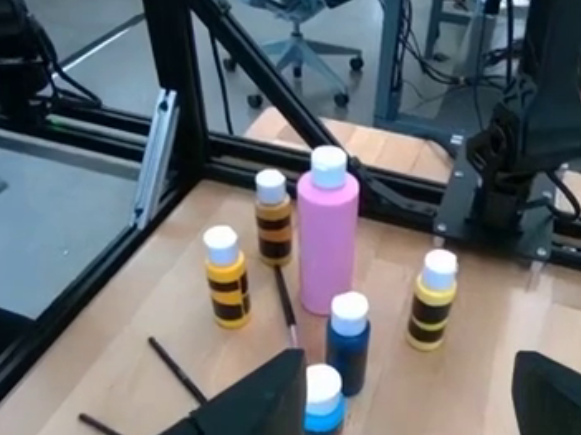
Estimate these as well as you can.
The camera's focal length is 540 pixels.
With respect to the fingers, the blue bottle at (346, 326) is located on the left.
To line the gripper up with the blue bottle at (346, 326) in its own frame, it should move 2.4 centimeters left and 11.3 centimeters down.
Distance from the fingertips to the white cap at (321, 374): 24.4 centimeters.
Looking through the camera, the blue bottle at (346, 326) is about 39.3 centimeters away.
